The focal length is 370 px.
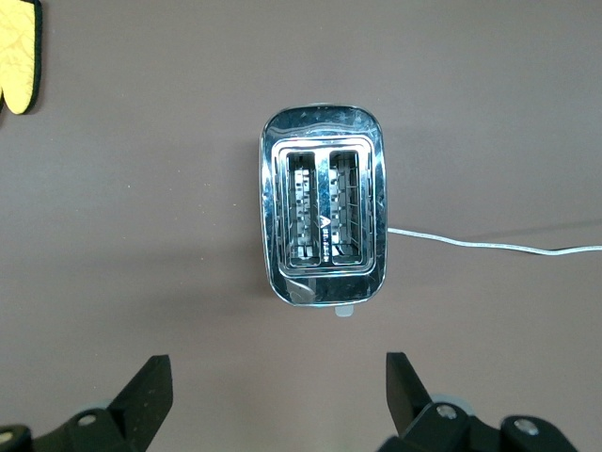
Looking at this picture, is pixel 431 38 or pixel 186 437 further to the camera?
pixel 186 437

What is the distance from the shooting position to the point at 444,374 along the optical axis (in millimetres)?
654

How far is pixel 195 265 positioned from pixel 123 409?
529mm

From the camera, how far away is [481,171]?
0.614m

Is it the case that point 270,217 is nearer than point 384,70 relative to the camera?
Yes

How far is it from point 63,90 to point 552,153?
825 mm

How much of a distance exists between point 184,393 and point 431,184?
0.571 m

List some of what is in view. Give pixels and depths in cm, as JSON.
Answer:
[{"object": "toaster", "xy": [324, 219], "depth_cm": 44.8}]

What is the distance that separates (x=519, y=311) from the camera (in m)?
0.642

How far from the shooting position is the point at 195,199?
61.6 cm

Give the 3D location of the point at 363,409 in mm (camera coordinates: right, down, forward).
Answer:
(110, 331, 660)

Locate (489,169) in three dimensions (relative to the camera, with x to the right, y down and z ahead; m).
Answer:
(0.316, -0.099, 0.614)

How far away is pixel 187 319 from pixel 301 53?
1.612 ft

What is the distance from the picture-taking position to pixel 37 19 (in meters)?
0.574

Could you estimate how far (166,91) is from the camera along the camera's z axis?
1.955 feet

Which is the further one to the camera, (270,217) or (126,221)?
(126,221)

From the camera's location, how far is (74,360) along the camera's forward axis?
643mm

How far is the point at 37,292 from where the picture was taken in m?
0.629
